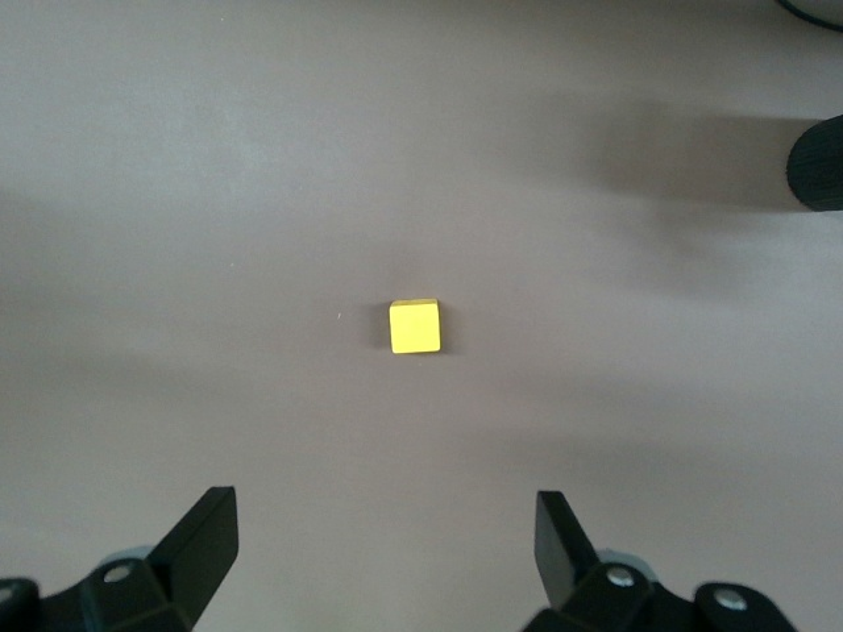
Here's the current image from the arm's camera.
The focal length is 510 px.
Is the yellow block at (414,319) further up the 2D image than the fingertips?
Yes
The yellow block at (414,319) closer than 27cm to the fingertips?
No
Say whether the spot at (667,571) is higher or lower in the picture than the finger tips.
Lower
